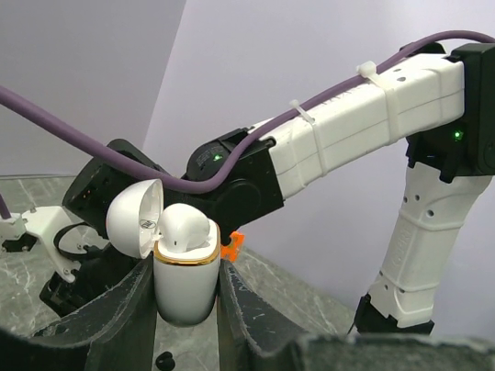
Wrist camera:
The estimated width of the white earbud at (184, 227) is 1.7 cm.
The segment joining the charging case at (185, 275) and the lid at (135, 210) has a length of 2.9 cm.
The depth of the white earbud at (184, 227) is 11.7 cm.
